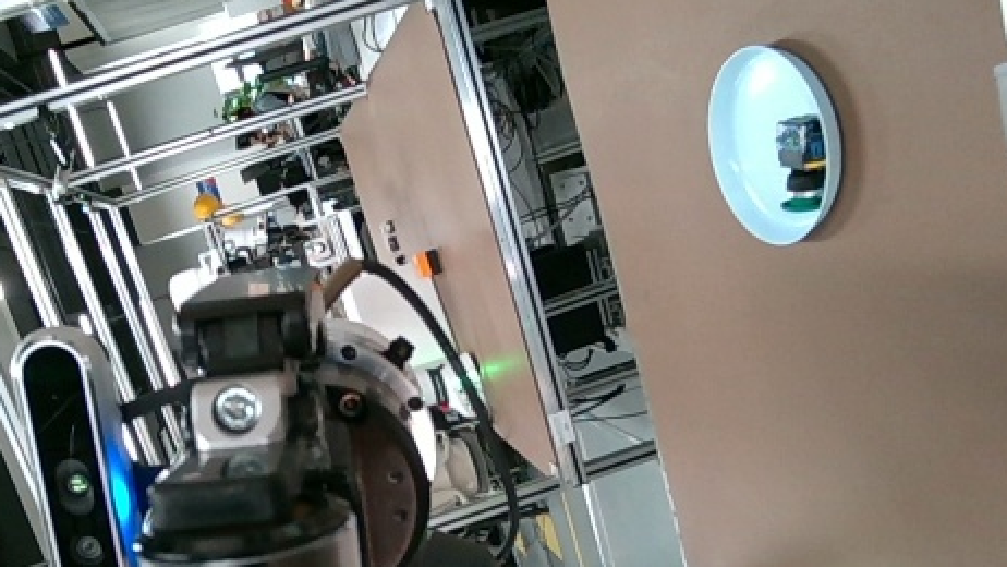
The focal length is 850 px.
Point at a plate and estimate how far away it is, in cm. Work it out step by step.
Pixel: (768, 86)
Opposite edges: (774, 49), (774, 243)
Size in pixels = 243 - 49 = 194 px
Real size ~ 17.7 cm
Depth = focal length * real size / size in pixels = 850 * 17.7 / 194 = 77.6 cm
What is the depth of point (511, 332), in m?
2.046
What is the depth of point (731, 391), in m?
1.036
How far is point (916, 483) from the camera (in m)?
0.746
